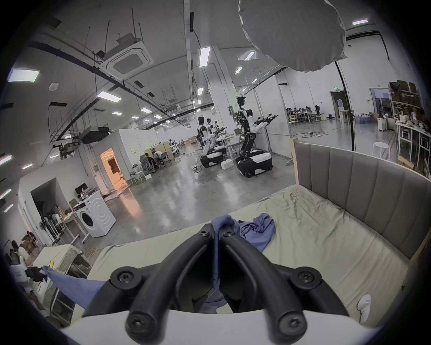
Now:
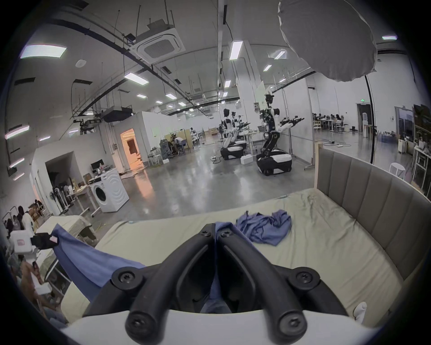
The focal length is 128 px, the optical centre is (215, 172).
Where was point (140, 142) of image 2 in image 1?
[121, 160]
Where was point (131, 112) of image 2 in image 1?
[108, 131]
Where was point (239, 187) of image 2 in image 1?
[223, 193]
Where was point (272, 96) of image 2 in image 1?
[243, 98]
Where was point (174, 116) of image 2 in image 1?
[152, 130]
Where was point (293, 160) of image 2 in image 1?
[273, 158]
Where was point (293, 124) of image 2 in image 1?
[267, 122]
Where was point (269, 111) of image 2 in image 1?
[242, 113]
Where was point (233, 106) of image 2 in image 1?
[209, 112]
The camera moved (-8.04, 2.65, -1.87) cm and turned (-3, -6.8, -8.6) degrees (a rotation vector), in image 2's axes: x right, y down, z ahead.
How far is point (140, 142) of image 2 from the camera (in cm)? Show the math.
Same point in image 1: (121, 160)
Lens distortion: too large to triangulate
Depth ≈ 637.9 cm
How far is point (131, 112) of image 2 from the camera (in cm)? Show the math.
Same point in image 1: (108, 131)
Lens distortion: too large to triangulate
Depth ≈ 572.5 cm
